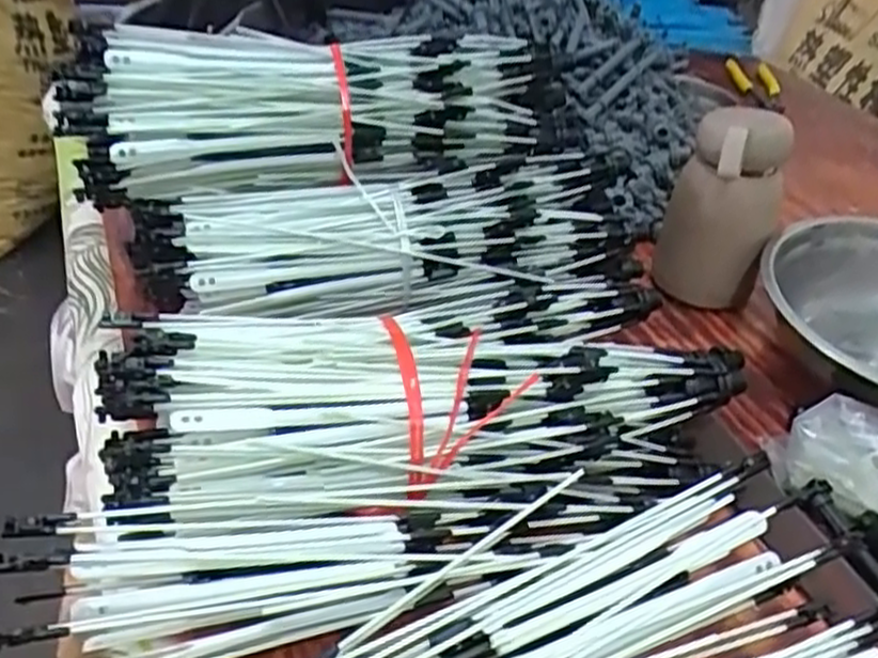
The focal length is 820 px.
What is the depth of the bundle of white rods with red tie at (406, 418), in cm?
43.6
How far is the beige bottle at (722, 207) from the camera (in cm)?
61.5
